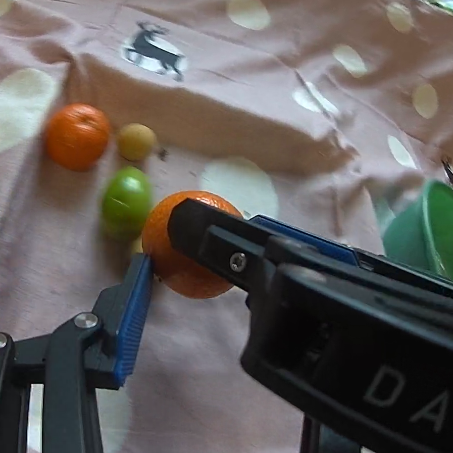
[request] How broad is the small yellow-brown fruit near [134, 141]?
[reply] 2.8 cm
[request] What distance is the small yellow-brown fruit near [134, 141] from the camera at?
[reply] 20.8 cm
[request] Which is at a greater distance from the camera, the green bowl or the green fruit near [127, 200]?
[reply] the green bowl
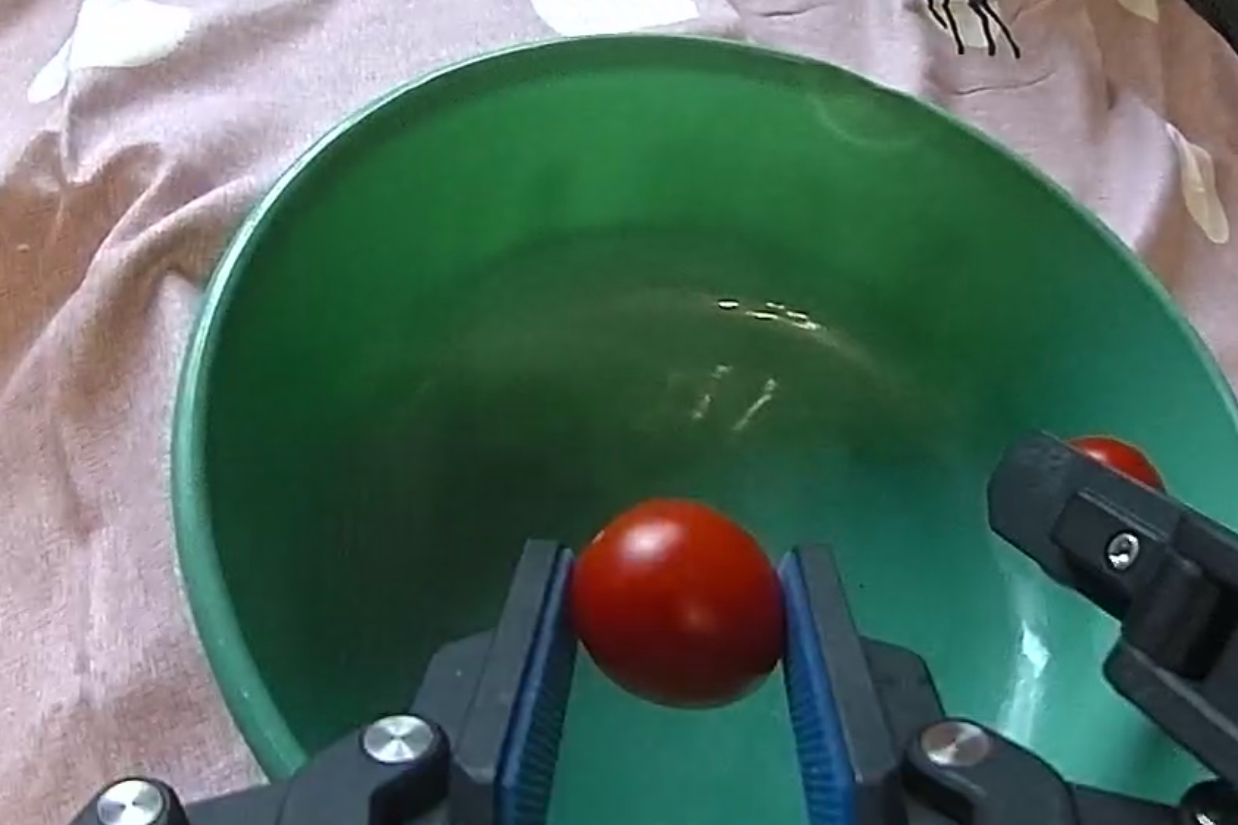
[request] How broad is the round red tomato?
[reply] 2.5 cm
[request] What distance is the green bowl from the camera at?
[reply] 22.4 cm
